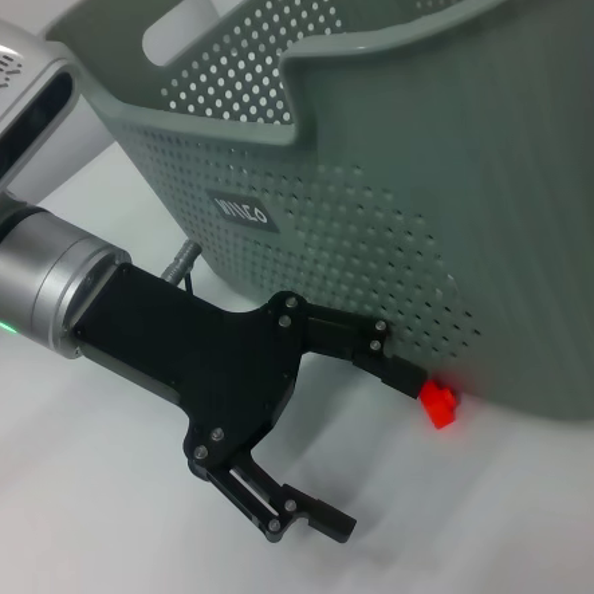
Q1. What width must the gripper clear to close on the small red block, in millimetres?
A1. 16 millimeters

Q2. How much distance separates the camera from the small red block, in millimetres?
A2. 373 millimeters

